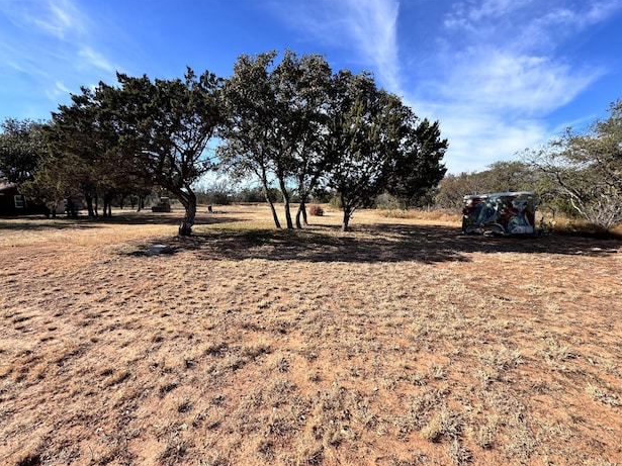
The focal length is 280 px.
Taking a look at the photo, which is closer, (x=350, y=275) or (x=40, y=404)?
(x=40, y=404)

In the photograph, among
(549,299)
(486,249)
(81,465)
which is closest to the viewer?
(81,465)

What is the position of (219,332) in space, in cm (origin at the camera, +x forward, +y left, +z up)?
(391, 130, -141)

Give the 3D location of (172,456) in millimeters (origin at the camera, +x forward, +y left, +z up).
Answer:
(1966, 1001, -1613)

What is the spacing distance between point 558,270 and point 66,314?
1121 centimetres

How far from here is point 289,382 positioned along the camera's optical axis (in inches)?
112

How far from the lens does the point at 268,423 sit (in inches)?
90.9

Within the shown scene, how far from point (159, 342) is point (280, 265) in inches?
187

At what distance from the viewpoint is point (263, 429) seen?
225 cm

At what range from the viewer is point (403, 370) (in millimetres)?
3104

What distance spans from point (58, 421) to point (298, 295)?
12.5 ft

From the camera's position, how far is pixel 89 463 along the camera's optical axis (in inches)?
74.6

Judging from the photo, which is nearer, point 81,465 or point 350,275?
point 81,465

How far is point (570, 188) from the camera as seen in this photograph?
1455cm

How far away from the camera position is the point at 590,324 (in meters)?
4.39

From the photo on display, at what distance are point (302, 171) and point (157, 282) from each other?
395 inches

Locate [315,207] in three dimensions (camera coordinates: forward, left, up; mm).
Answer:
(32804, -446, 2969)

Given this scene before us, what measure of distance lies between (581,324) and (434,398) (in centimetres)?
350

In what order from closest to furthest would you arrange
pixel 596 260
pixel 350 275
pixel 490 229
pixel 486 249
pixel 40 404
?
pixel 40 404, pixel 350 275, pixel 596 260, pixel 486 249, pixel 490 229

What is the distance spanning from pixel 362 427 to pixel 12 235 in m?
17.2

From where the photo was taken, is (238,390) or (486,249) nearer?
(238,390)

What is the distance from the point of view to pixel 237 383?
2.81 meters

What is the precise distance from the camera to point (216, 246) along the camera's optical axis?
1084 cm
